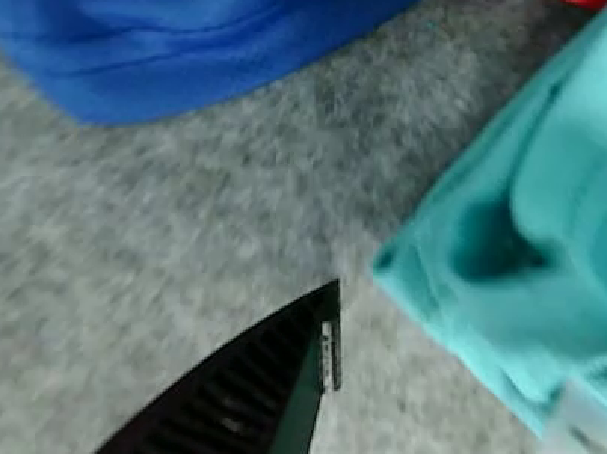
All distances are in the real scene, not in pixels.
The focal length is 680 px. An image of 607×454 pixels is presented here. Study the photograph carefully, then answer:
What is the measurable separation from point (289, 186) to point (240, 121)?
0.013 m

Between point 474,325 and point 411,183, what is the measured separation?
2.7 centimetres

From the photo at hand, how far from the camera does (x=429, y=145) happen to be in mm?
113

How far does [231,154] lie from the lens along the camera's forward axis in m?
0.115

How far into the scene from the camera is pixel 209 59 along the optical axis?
4.24 inches

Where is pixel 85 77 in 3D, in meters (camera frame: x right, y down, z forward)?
(-0.033, -0.023, 0.107)

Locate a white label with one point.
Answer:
[580,441]

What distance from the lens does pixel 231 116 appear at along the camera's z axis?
0.373ft

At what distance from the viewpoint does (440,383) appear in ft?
0.404

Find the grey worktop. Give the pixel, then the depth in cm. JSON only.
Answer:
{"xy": [86, 230], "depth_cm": 12.0}

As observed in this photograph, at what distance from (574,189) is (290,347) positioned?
0.053m

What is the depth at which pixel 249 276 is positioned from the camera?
0.120m

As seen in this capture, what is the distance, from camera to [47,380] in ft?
0.417

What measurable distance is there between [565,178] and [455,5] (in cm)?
3.3

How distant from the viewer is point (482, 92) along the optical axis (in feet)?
0.362

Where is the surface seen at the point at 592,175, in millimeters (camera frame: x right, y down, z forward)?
(47, -8, 108)
